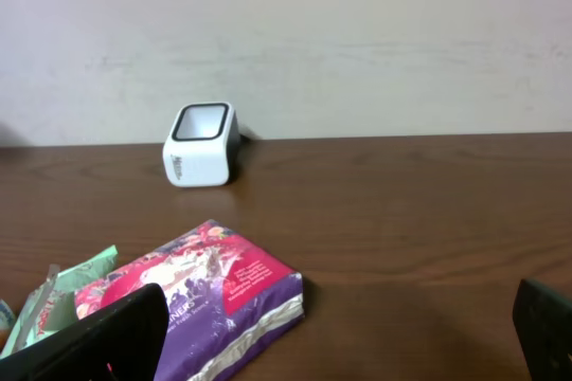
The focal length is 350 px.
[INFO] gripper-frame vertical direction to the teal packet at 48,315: Down
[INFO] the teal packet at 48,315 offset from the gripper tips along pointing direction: 114 millimeters
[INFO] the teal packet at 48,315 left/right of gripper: Left
